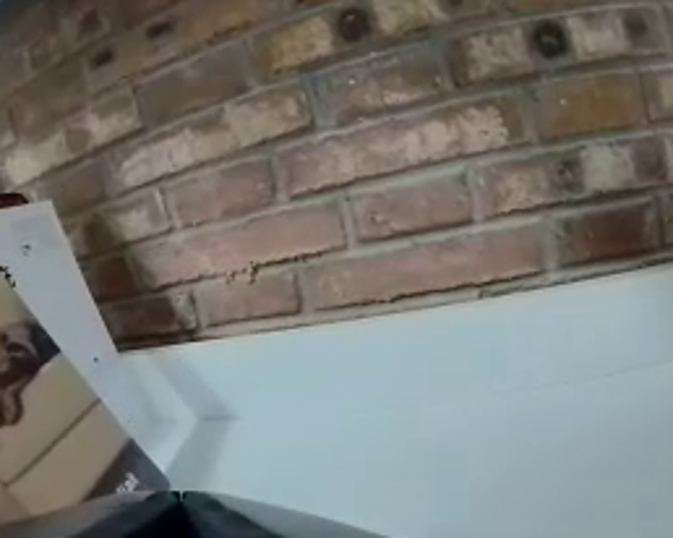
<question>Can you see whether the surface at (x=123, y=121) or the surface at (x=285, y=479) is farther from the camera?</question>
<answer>The surface at (x=123, y=121)</answer>
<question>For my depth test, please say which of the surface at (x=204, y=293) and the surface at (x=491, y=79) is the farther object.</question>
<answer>The surface at (x=204, y=293)</answer>
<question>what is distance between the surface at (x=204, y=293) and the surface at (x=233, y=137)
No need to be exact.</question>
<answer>17 cm</answer>
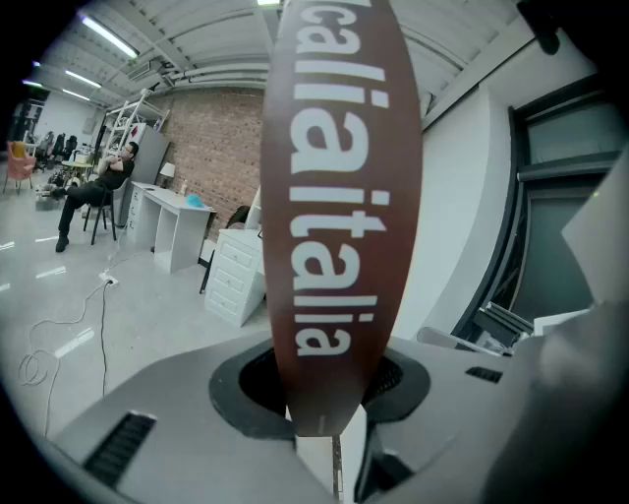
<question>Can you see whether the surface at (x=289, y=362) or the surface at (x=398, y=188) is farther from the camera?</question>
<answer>The surface at (x=289, y=362)</answer>
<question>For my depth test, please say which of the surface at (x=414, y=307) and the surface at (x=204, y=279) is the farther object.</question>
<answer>The surface at (x=204, y=279)</answer>
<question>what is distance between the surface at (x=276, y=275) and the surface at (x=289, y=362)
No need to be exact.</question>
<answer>5 cm</answer>
